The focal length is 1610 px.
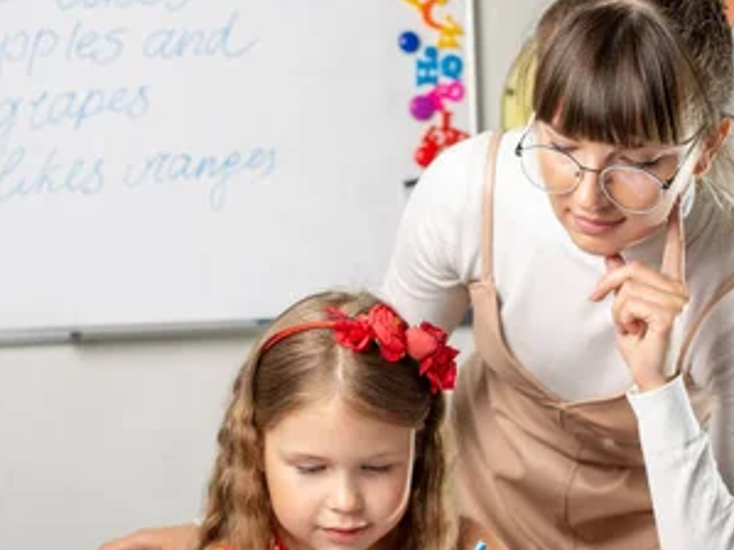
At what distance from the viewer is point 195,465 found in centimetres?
232

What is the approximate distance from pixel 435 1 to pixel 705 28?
0.93m

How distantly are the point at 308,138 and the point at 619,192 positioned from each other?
99cm

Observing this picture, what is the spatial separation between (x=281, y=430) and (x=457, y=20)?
3.41 feet

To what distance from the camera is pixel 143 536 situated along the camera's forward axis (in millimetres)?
1657

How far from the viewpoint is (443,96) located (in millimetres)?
2360

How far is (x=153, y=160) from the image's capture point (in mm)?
2270

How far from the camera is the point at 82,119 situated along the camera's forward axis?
7.38 ft

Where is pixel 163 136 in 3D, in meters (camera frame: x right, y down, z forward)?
(-0.29, -0.19, 2.27)

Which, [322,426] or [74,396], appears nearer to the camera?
[322,426]

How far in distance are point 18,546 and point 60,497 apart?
9 centimetres

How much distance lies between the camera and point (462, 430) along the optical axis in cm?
188

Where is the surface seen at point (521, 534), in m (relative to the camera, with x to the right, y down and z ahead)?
(0.17, 0.29, 1.80)

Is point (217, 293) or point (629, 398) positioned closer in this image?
point (629, 398)

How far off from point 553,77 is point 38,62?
105 centimetres

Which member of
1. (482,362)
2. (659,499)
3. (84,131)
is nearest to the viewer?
(659,499)

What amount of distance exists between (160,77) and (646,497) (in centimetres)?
95

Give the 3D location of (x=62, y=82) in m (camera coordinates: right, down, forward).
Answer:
(-0.42, -0.27, 2.24)

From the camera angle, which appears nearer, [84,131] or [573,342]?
[573,342]

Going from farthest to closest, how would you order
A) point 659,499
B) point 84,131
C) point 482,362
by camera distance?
point 84,131
point 482,362
point 659,499

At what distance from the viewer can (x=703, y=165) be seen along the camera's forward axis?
57.5 inches

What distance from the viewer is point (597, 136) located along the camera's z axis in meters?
1.36

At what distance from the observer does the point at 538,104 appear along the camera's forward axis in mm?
1417
